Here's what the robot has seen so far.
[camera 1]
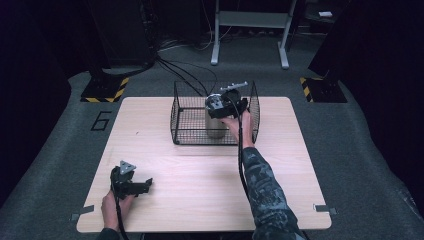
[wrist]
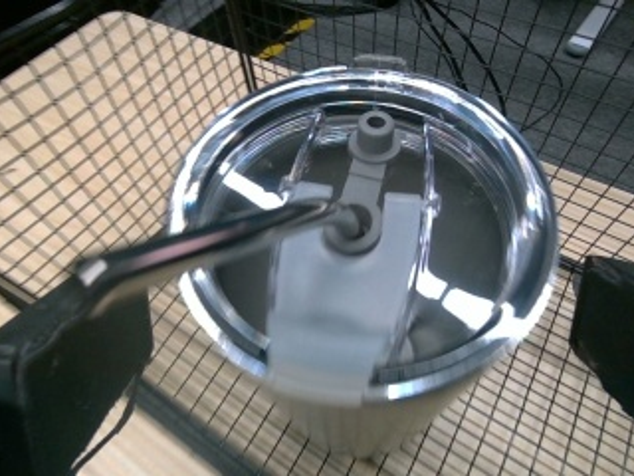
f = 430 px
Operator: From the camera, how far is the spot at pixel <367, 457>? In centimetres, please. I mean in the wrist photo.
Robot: 22.5
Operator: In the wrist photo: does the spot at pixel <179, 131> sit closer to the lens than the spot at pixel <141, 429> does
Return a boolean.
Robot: False
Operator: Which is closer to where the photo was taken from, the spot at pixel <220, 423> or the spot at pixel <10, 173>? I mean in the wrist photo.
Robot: spot at pixel <220, 423>
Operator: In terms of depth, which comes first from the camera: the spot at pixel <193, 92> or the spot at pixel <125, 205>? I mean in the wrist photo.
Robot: spot at pixel <125, 205>
